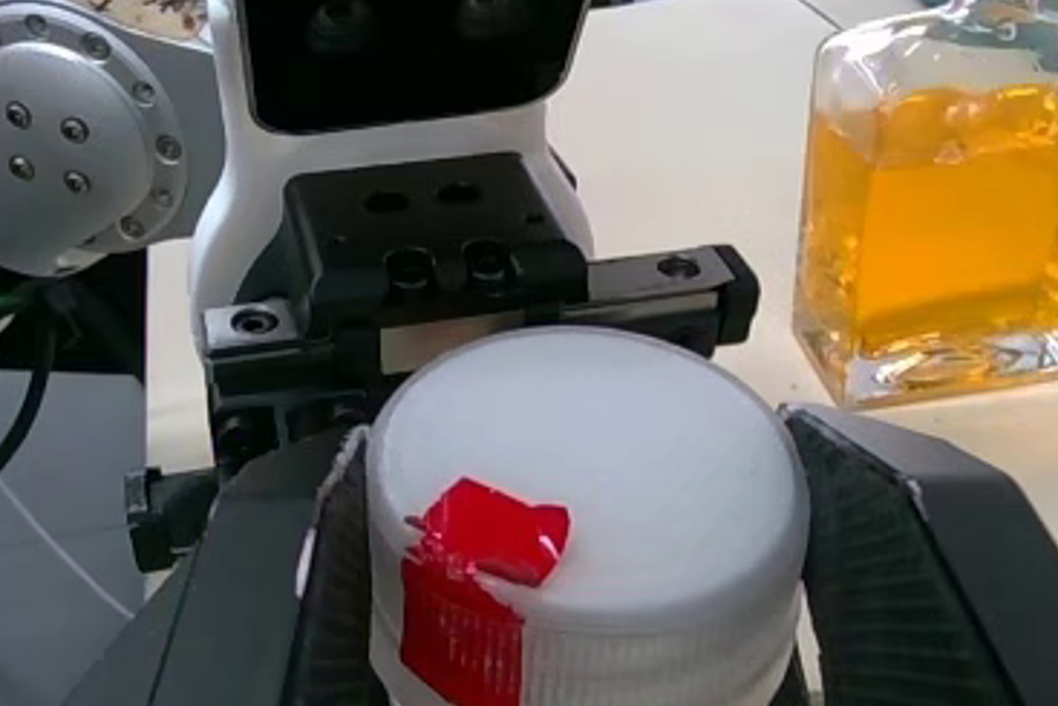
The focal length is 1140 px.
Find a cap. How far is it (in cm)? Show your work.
Pixel: (583, 497)
Edge pixels: (373, 557), (802, 557)
Span in the image = 802 − 373 = 429 px
Physical span ≈ 3.3 cm
Depth = focal length × physical span ÷ span in the image = 1140 × 3.3 ÷ 429 = 8.8 cm
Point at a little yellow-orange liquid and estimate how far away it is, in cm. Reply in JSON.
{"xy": [955, 203], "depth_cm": 34.7}
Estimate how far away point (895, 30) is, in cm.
35.2
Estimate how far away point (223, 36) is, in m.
0.13
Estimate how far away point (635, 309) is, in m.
0.14
